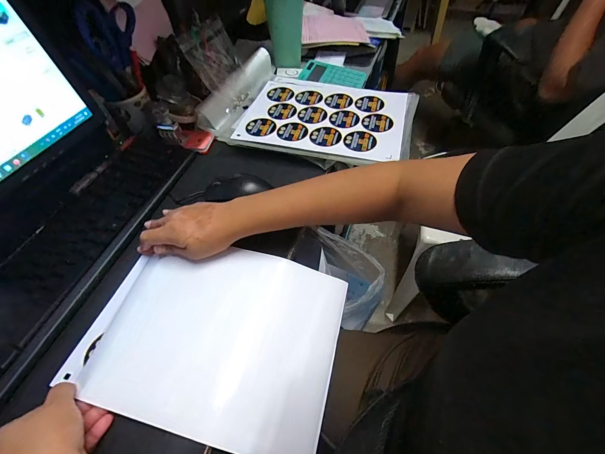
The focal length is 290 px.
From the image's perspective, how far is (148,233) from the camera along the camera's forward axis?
0.373 metres

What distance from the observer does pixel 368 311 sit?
60.7cm

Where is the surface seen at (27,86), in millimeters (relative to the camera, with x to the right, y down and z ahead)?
(-380, -194, 398)

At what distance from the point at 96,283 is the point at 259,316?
0.225m

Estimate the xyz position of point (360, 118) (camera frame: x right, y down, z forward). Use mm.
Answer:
(111, -207, 548)

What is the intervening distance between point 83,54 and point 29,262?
316 millimetres

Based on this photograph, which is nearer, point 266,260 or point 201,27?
point 266,260

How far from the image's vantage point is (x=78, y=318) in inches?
14.23

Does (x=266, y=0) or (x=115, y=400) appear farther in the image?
(x=266, y=0)

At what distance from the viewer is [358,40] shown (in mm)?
758

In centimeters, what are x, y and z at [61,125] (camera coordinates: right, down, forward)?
(-36.8, -15.5, 44.1)

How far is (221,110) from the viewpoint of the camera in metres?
0.579

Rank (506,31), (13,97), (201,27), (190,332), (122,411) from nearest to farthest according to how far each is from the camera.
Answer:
(122,411) < (190,332) < (13,97) < (201,27) < (506,31)

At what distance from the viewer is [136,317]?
1.171ft

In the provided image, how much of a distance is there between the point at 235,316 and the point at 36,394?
0.214 metres

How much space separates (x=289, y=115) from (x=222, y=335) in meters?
0.418

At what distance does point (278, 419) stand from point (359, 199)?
264 millimetres

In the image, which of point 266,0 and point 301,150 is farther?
point 266,0

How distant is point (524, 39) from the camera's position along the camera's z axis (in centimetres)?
104.3

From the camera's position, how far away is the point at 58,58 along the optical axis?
0.425 meters

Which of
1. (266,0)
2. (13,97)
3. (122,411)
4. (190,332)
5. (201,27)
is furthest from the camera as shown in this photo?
(266,0)

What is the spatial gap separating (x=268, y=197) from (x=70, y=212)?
1.024 ft

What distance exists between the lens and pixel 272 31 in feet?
2.285
